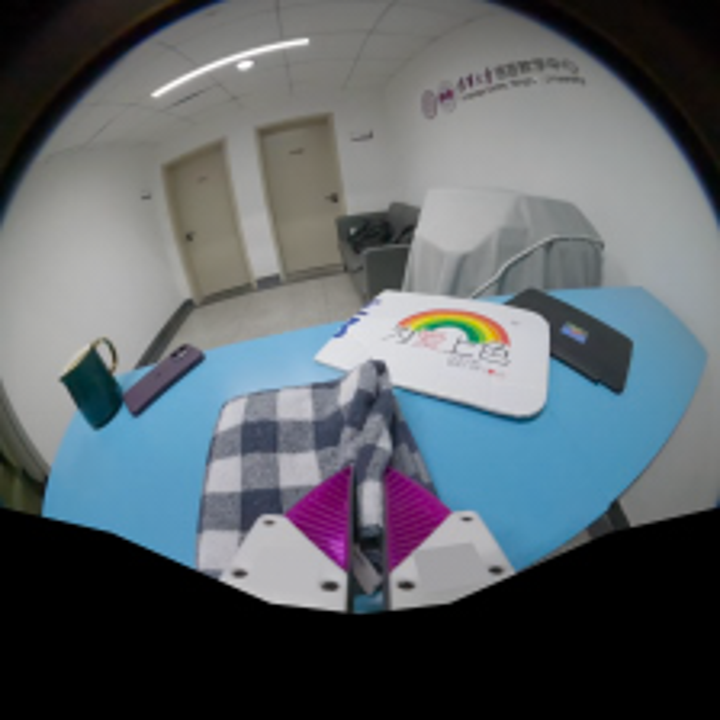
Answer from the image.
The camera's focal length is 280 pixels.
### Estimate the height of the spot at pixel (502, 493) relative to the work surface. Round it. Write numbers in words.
Zero inches.

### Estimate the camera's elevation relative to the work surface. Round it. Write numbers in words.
Nine inches.

